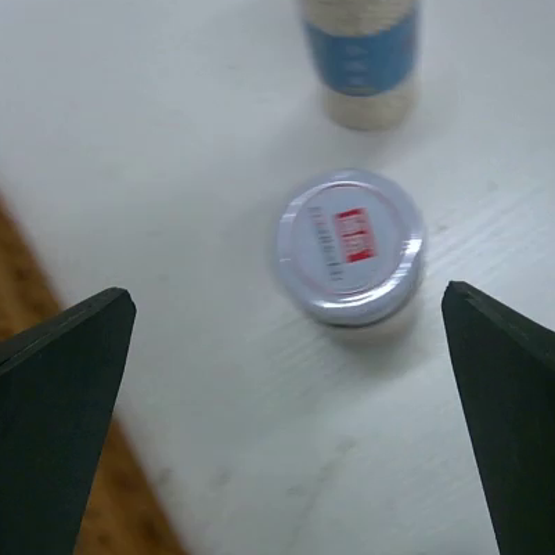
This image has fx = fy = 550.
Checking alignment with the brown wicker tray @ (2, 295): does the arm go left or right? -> Left
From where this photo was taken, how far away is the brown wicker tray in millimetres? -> 267 millimeters
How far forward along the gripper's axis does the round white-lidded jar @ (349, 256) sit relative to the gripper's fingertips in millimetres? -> 45 millimeters
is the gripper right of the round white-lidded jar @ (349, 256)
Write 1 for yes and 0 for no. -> 0
